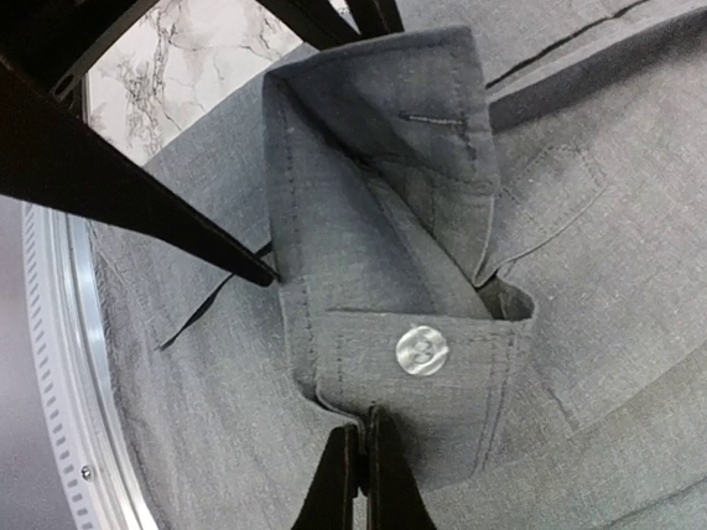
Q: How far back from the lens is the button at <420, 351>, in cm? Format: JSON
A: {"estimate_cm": 9.6}
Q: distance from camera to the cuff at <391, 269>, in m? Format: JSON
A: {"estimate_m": 0.109}
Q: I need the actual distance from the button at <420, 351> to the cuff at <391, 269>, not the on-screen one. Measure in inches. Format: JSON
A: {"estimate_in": 0.9}
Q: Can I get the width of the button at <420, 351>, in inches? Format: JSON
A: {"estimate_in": 0.5}
